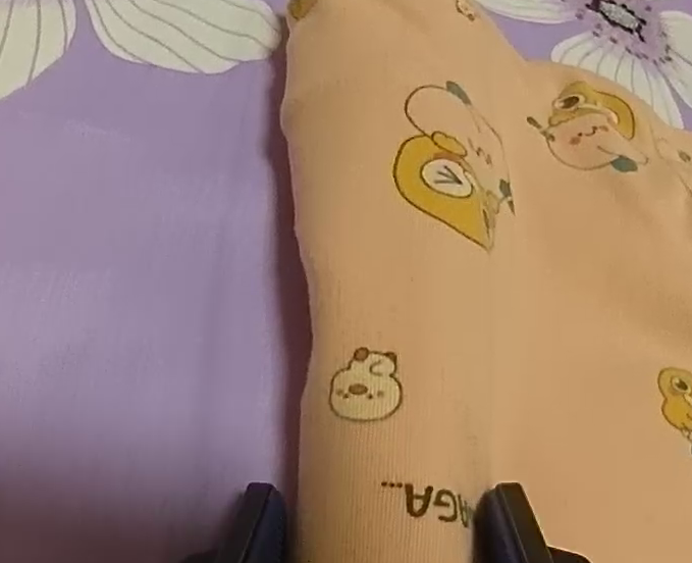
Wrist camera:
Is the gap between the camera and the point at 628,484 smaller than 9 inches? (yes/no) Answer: Yes
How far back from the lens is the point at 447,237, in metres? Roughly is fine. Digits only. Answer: 0.13
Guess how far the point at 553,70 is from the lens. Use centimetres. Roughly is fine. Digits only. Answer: 21
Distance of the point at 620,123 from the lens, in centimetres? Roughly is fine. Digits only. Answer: 20
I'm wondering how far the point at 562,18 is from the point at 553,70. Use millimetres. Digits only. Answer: 150
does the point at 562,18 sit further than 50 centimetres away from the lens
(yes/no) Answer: No
